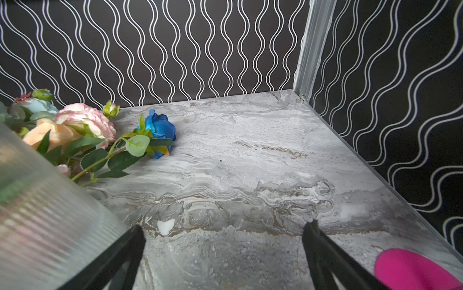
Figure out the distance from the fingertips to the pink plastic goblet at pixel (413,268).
19.7 cm
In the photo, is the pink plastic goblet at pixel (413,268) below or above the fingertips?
below
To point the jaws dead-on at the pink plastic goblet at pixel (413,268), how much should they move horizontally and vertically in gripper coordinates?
17.9 cm to the right / 7.9 cm down
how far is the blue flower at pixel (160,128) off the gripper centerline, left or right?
9.7 cm to the left
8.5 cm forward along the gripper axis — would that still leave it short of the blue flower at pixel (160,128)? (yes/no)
yes
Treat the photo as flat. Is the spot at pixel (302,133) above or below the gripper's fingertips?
above
